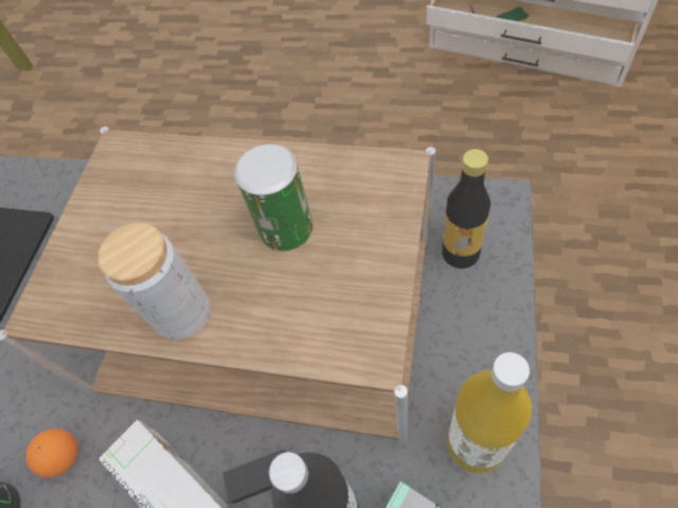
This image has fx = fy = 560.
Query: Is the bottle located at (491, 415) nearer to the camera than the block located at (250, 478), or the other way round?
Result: The bottle.
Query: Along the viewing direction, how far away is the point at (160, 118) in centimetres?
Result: 239.6 centimetres.
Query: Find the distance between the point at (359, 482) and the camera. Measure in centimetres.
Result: 74.4 centimetres.
